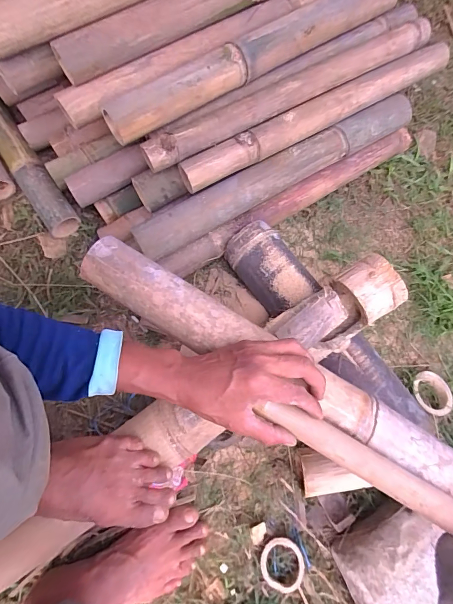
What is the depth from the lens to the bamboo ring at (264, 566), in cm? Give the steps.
Edges: (283, 536), (283, 594)
Real span across the view ≈ 8.2 cm
Span in the image = 594 - 536 = 58 px
Focal length ≈ 360 px
Distance from the camera = focal length × real span / span in the image = 360 × 8.2 / 58 = 50.9 cm
